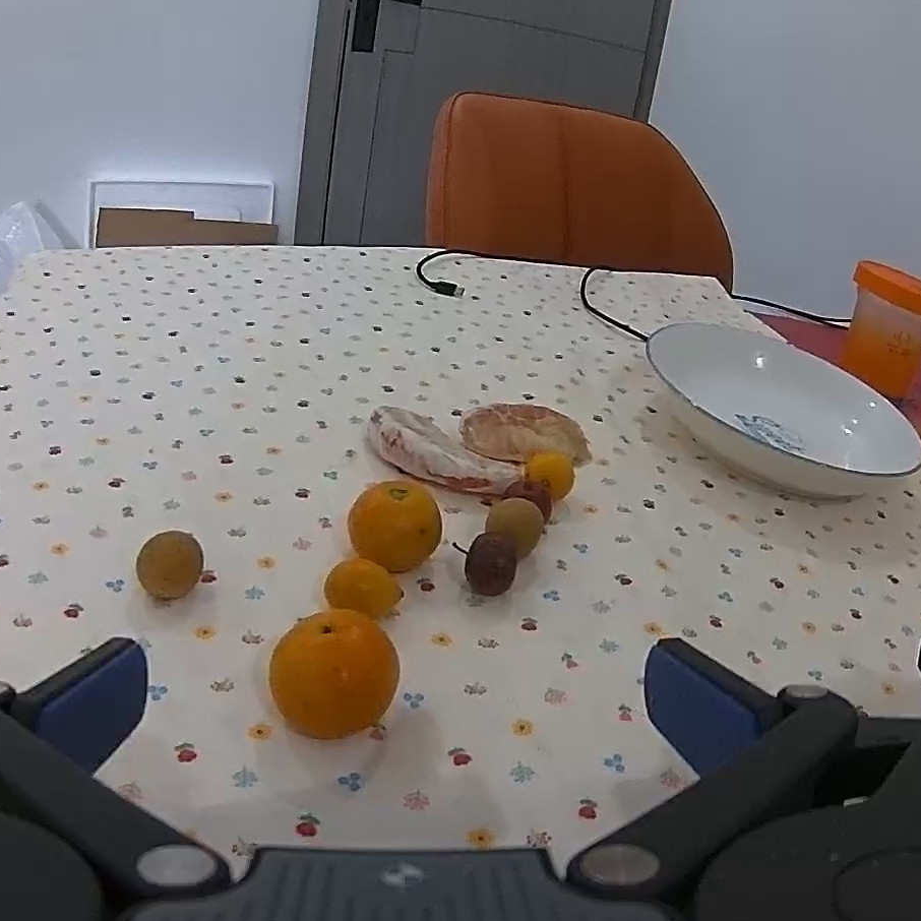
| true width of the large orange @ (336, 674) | 0.042 metres. |
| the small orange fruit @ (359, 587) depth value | 0.280 metres. |
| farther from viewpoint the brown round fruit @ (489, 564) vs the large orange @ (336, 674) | The brown round fruit. |
